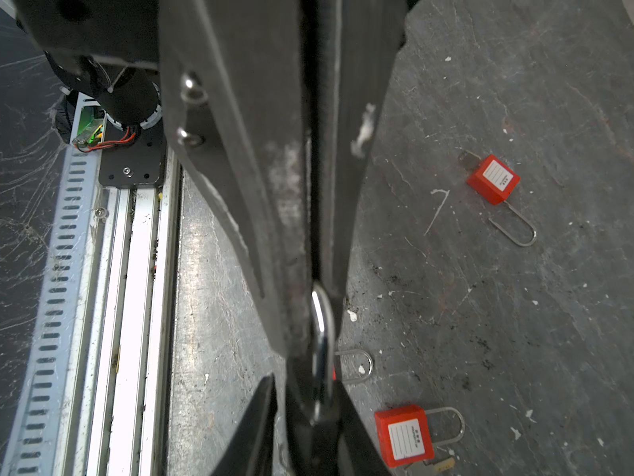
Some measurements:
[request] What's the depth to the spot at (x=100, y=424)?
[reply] That's 10 inches.
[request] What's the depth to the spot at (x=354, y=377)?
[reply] That's 11 inches.
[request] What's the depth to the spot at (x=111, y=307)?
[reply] That's 11 inches.
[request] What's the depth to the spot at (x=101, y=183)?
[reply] That's 12 inches.
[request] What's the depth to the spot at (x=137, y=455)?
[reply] That's 10 inches.
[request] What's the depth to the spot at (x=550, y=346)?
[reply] That's 12 inches.
